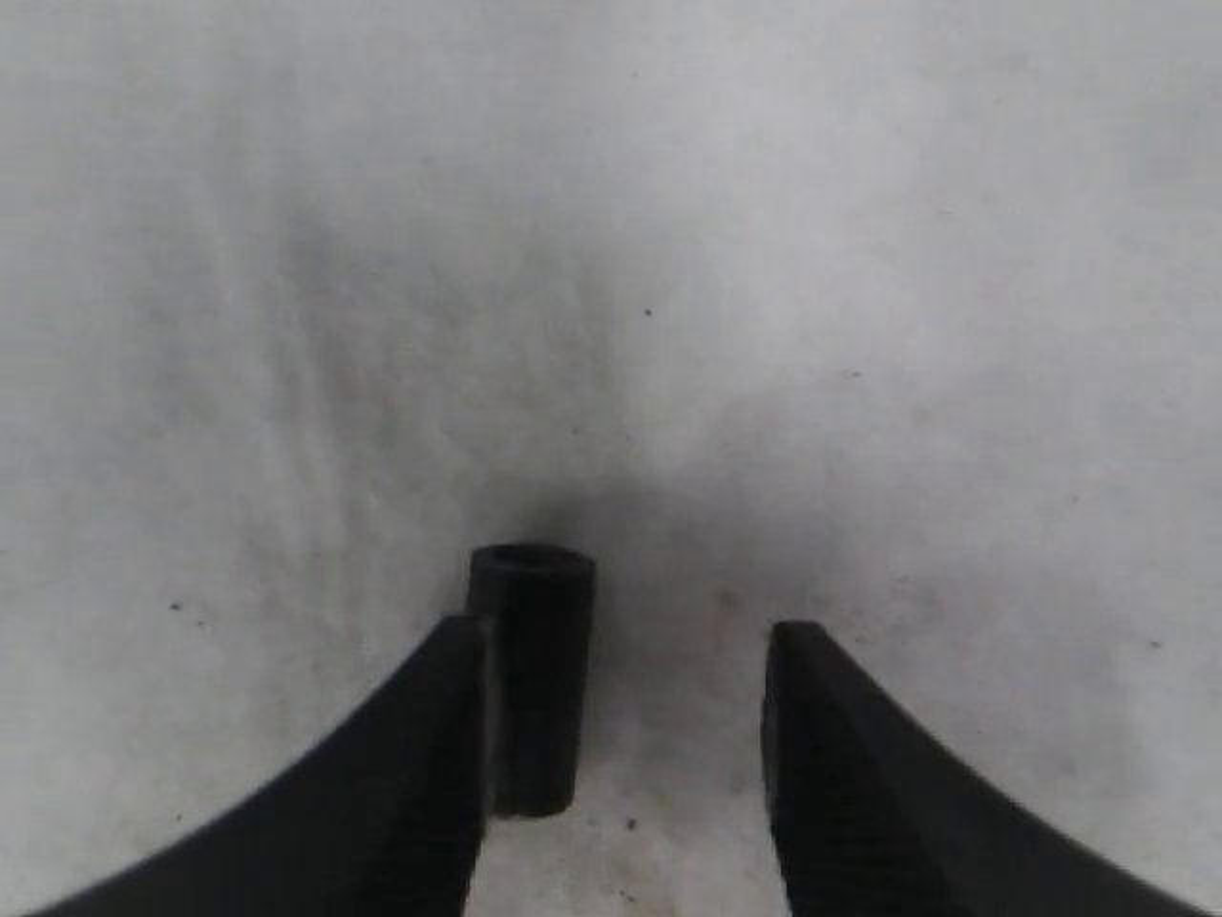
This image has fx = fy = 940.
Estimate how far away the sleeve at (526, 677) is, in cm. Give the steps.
Physical size ≈ 3.6 cm
Edge pixels: (518, 815), (534, 543)
Apparent size = √((534 - 518)² + (815 - 543)²) = 272 px
Depth = focal length × physical size / apparent size = 940 × 3.6 / 272 = 12.4 cm
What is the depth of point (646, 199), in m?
0.137
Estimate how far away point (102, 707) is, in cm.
14.1
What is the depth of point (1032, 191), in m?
0.137
